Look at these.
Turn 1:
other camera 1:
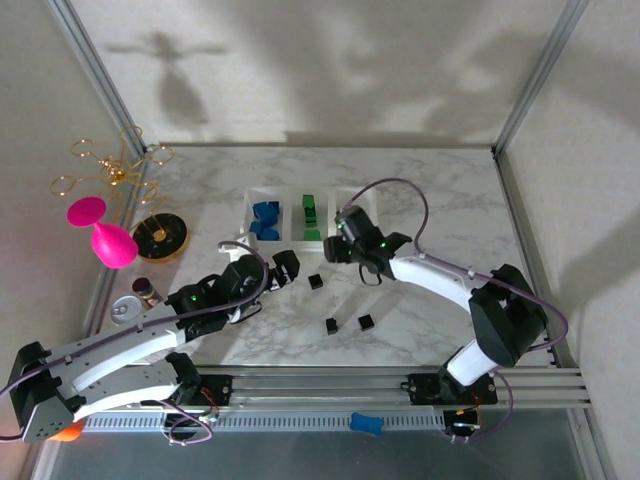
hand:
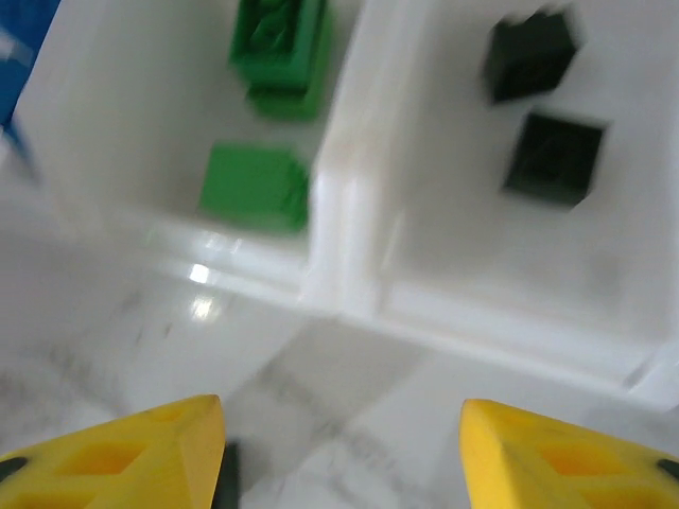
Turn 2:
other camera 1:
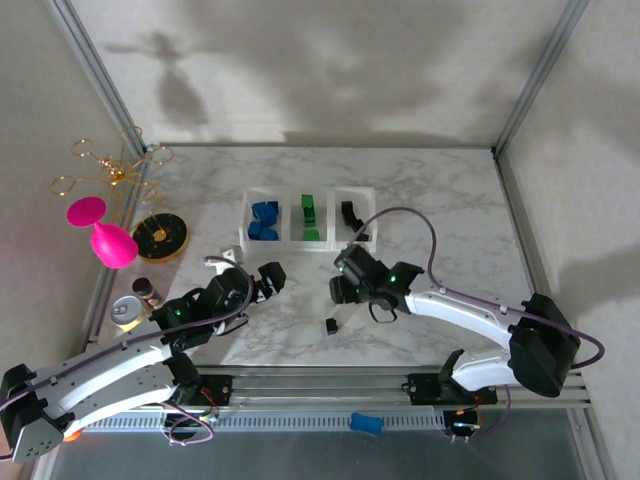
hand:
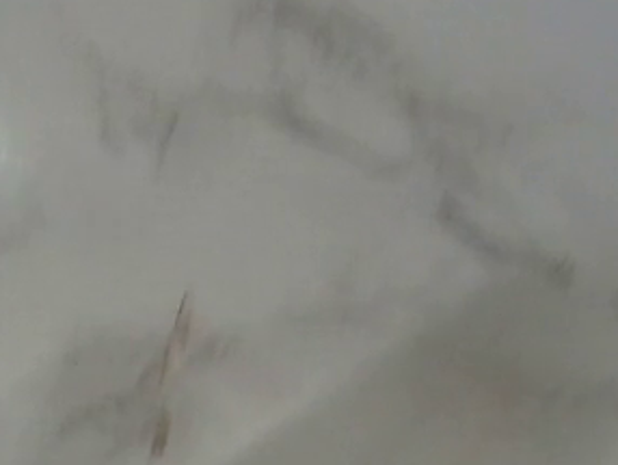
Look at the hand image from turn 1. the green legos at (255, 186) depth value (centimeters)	18.0
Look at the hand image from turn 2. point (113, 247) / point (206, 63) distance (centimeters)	4.5
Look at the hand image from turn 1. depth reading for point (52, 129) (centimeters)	15.4
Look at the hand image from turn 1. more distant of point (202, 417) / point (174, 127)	point (174, 127)
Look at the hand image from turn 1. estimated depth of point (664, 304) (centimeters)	17.3
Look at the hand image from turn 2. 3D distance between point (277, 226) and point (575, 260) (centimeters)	6.1
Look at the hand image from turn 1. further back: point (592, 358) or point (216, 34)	point (216, 34)
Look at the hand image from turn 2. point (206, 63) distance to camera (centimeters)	18.4
